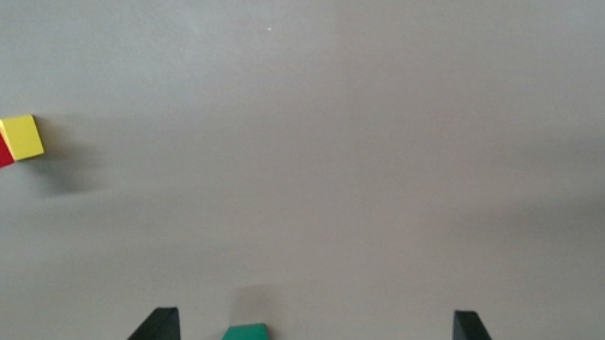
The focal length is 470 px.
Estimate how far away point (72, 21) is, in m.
0.541
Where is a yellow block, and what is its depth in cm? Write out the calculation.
Pixel: (19, 132)
Edges: (5, 117), (12, 155)
Apparent span = sqrt((12 - 5)**2 + (155 - 117)**2) = 39 px
Real span ~ 4.4 cm
Depth = focal length * real span / apparent span = 470 * 4.4 / 39 = 53.0 cm
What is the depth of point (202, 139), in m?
0.555
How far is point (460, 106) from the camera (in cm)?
51.8
